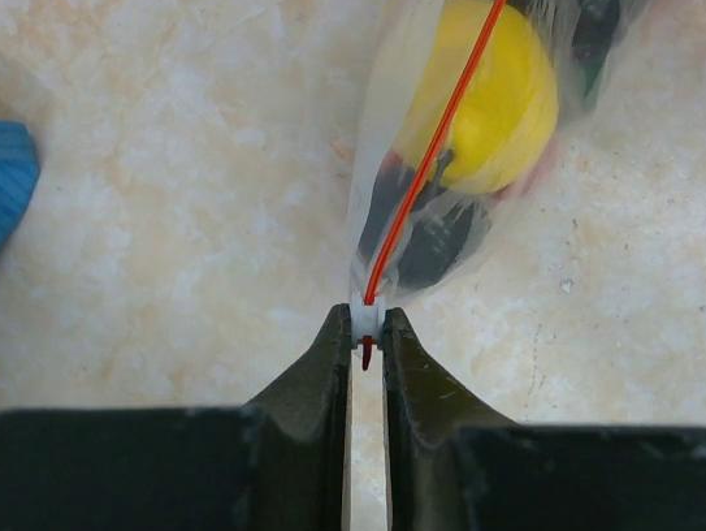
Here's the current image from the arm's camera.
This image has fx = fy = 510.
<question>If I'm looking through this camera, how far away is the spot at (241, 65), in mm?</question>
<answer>382 mm</answer>
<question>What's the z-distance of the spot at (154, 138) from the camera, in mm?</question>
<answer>393 mm</answer>
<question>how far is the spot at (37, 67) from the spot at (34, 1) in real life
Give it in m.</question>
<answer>0.053 m</answer>
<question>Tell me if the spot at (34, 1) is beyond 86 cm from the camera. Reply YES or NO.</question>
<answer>NO</answer>
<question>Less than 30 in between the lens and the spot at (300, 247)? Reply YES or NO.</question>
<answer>YES</answer>
